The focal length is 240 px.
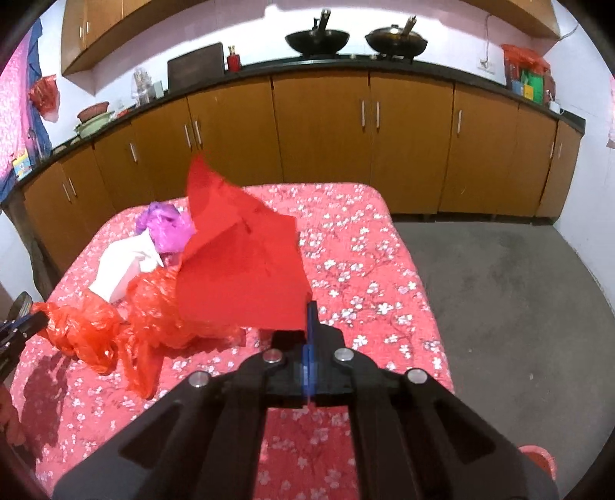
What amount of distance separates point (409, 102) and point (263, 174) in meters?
0.70

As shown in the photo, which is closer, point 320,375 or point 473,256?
point 320,375

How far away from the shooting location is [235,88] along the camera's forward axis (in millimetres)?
747

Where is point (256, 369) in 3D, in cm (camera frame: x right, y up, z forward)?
(-1.6, -3.9, 6.9)

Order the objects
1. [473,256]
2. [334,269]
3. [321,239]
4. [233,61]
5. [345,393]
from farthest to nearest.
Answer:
[233,61]
[473,256]
[321,239]
[334,269]
[345,393]

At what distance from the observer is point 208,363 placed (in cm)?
15.7

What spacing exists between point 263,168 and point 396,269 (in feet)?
2.89

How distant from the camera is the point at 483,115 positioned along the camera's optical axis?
69.3cm

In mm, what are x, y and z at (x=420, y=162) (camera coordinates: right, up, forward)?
(499, 387, 894)

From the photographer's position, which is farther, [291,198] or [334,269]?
[291,198]

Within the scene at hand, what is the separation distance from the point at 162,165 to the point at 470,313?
1484 mm

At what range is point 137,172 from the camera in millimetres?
988

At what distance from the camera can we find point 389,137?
0.84m

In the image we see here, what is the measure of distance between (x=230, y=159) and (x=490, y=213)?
53.94 inches

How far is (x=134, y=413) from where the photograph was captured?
0.12 meters

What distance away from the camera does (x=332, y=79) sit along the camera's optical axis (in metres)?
0.71

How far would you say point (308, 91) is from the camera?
29.72 inches

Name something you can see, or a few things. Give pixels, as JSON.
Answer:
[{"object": "red paper sheet", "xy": [241, 269]}, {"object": "orange bag", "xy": [115, 323]}]
